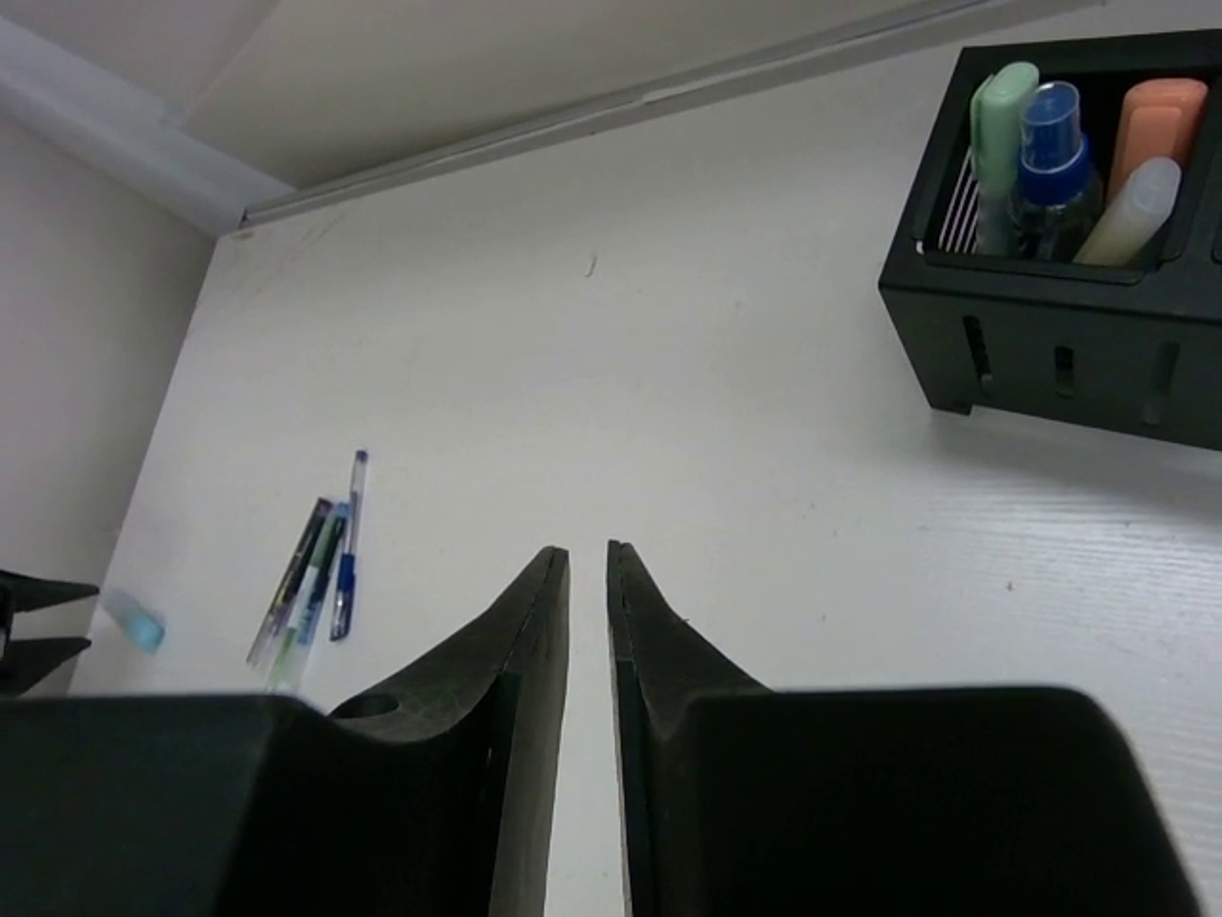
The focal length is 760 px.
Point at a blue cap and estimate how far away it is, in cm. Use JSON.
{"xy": [1054, 161], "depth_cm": 25.5}
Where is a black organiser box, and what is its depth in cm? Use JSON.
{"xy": [1114, 348], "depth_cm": 25.7}
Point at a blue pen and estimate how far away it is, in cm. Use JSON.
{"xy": [346, 583], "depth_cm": 56.2}
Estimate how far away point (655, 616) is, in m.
0.104
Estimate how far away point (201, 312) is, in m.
0.813
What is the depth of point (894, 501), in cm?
38.2
